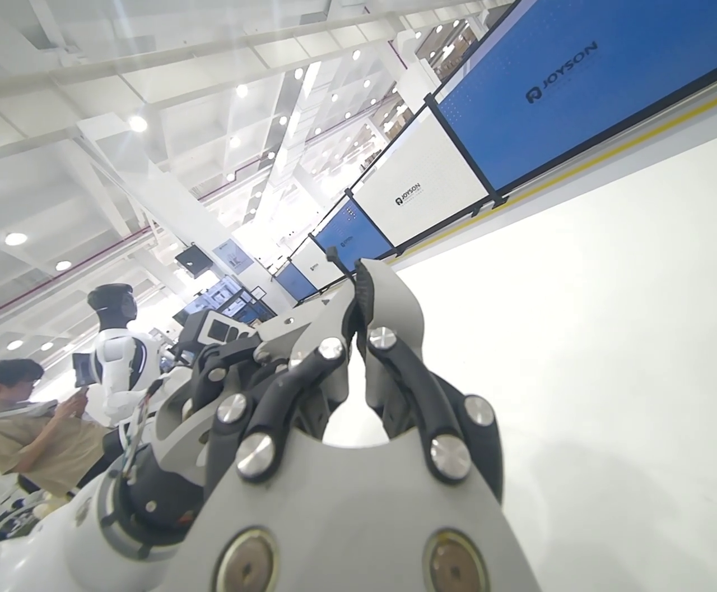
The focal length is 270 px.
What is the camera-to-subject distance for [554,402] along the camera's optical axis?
0.188 meters

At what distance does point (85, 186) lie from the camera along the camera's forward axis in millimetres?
5289

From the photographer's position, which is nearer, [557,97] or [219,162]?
[557,97]

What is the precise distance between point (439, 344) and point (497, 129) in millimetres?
2291

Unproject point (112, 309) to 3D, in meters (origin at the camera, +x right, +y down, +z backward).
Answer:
(-1.382, 0.148, -1.365)

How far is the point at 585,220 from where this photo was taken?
32.2cm

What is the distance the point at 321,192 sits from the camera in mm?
7753

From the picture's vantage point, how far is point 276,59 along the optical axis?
6.335 metres

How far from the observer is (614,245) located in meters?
0.259

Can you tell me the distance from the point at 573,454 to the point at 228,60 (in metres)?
8.433

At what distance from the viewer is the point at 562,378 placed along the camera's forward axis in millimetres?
197

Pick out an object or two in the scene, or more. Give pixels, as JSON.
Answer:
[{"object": "black zip tie", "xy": [334, 258]}]

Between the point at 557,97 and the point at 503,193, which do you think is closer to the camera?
the point at 557,97

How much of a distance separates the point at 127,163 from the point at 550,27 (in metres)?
6.600

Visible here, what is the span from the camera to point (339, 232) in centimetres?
371.9

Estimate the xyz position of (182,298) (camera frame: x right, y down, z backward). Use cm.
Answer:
(-410.6, 35.2, -565.5)

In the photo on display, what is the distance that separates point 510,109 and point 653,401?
7.753ft

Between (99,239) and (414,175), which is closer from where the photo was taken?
(414,175)
